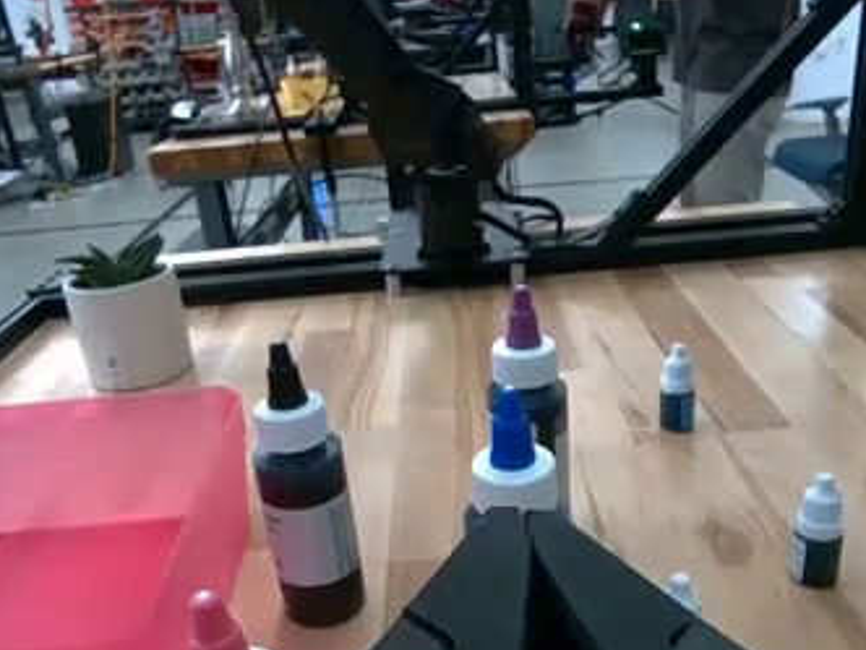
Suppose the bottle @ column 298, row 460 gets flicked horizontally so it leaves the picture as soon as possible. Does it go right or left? Left
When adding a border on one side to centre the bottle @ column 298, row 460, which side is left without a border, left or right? Right
